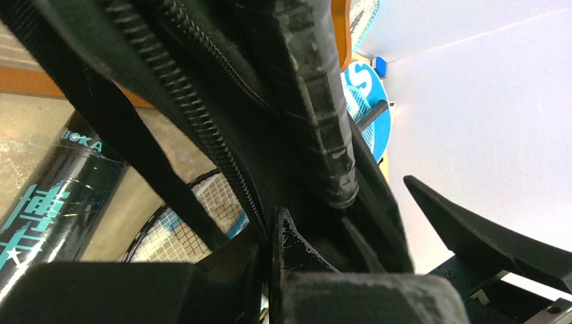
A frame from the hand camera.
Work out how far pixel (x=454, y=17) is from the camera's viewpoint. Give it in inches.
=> Roughly 22.7 in.
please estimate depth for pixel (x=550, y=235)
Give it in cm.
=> Estimated at 58.0 cm.
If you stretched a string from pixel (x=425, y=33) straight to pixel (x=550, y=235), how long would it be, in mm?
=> Approximately 496 mm.
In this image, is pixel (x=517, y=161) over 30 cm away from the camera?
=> yes
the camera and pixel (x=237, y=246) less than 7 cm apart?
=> no
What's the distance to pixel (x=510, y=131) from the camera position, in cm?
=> Its depth is about 62.6 cm.
